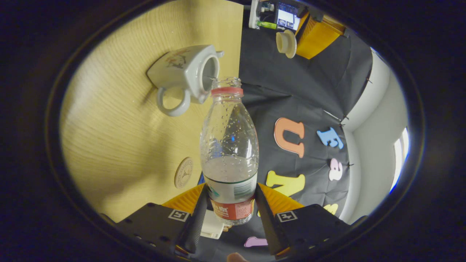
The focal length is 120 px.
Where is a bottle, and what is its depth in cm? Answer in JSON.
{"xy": [229, 152], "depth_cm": 10.5}
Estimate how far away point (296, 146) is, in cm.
69.1
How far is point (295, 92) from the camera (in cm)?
75.6
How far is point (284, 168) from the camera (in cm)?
66.9
